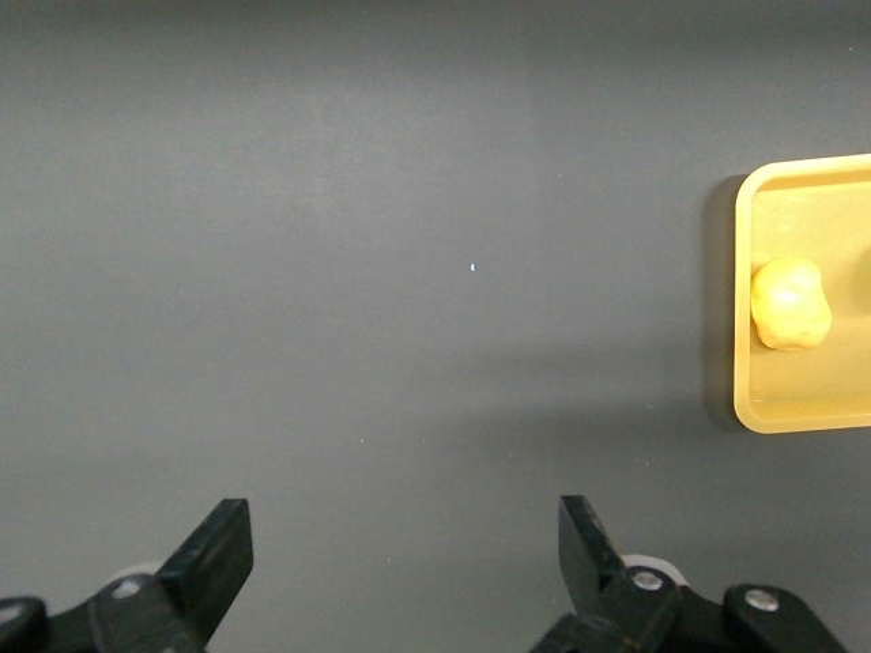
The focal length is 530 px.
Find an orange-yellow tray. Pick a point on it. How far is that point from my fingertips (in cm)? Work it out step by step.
Where the fingertips would meet: pixel (406, 531), depth ≈ 16.4 cm
Orange-yellow tray: pixel (796, 207), depth ≈ 51.3 cm
Ahead = object depth − fingertip depth = 51.3 − 16.4 = 34.9 cm
Right of the fingertips ≈ 36.1 cm
Down from the fingertips ≈ -18.5 cm
Total distance = √(ahead² + right² + down²) = √(34.9² + 36.1² + (-18.5)²) = 53.5 cm
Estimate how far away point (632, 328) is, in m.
0.544
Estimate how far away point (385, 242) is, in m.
0.534
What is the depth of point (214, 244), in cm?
53.9
